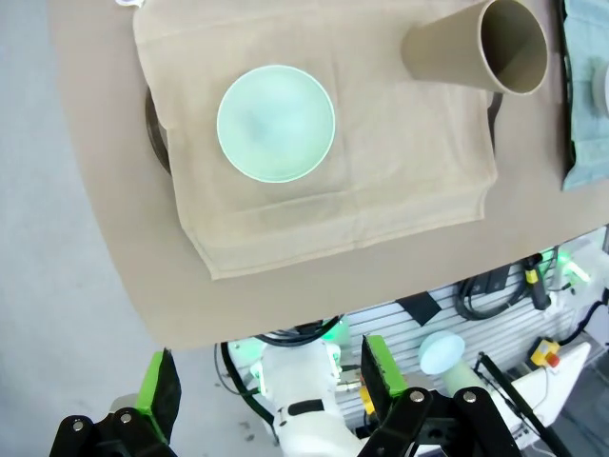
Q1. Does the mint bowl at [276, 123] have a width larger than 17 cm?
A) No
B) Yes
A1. A

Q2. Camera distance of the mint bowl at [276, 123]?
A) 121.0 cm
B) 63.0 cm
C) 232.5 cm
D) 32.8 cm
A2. D

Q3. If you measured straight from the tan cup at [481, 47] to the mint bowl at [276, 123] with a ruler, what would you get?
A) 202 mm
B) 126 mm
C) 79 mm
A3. A

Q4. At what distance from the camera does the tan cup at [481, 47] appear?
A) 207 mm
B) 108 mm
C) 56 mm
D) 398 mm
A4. A

